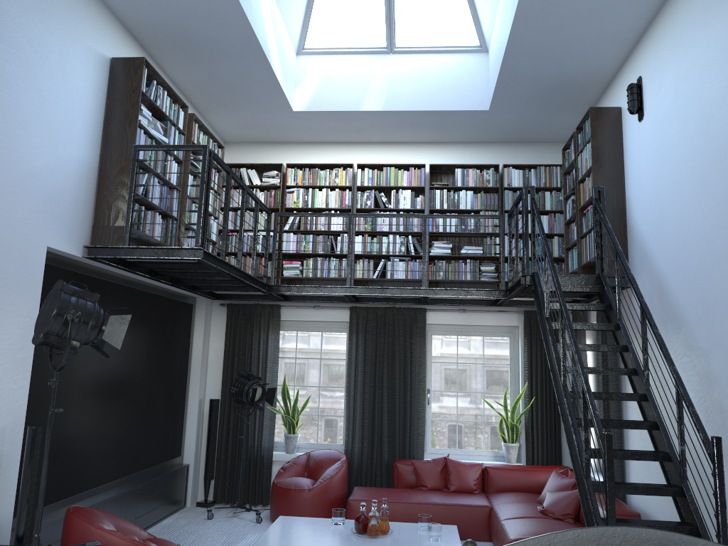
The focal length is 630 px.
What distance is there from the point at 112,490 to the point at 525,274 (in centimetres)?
419

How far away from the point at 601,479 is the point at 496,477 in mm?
1102

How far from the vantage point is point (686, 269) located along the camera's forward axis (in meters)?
4.44

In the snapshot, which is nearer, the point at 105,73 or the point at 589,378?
the point at 105,73

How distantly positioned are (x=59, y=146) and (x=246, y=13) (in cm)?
187

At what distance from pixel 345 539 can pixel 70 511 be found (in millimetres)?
2240

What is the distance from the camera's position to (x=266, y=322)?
25.5ft

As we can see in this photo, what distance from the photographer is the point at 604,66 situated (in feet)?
19.6

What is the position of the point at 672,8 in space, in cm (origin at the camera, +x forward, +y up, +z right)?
(477, 181, 233)

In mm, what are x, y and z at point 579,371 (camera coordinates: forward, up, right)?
(3953, -776, 1354)

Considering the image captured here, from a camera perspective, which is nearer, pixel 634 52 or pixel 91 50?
pixel 91 50

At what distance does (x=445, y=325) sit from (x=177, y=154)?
379 cm

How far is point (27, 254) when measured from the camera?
13.8 feet

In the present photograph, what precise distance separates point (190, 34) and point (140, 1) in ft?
1.91

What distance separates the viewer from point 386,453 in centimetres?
735

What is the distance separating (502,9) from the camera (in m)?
5.97

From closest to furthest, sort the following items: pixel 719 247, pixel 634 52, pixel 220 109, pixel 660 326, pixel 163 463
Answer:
pixel 719 247, pixel 660 326, pixel 634 52, pixel 163 463, pixel 220 109

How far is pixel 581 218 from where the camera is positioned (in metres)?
6.33

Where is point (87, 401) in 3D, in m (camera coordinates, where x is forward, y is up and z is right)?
(5.23, -1.28, -2.29)

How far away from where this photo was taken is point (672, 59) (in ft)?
15.5

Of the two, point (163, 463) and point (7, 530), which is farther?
point (163, 463)

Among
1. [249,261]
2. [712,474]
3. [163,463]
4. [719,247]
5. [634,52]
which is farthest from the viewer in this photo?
[249,261]

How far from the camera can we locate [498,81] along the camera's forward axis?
6.35 metres
